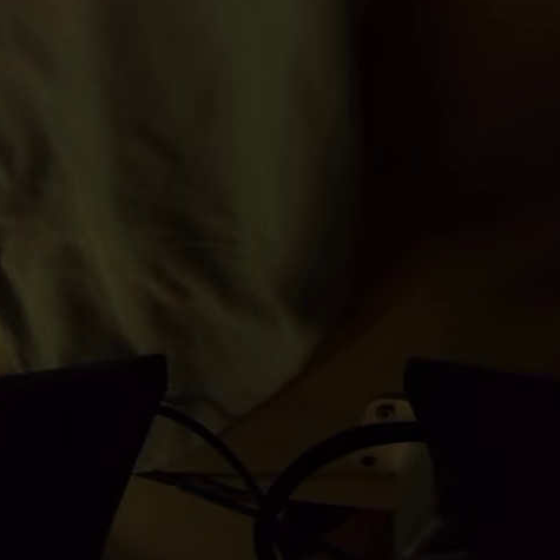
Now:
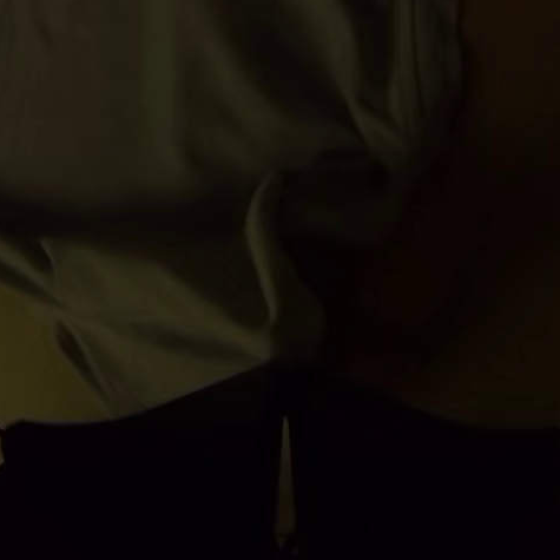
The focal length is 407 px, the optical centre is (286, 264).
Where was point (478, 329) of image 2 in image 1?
[559, 112]
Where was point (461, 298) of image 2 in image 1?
[531, 57]
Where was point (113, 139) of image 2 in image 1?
out of view
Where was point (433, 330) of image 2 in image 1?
[493, 110]
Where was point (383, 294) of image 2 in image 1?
[408, 44]
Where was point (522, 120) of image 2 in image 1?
out of view
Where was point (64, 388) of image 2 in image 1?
out of view
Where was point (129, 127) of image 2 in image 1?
out of view
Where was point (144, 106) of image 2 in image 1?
out of view
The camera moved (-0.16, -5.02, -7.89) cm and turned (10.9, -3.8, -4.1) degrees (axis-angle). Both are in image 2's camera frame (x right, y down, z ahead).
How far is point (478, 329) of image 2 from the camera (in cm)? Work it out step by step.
Same point in image 1: (559, 112)
Lens distortion: too large to triangulate
Depth ≈ 17.0 cm
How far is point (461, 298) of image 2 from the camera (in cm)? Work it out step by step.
Same point in image 1: (531, 57)
Lens distortion: too large to triangulate
Depth ≈ 16.8 cm
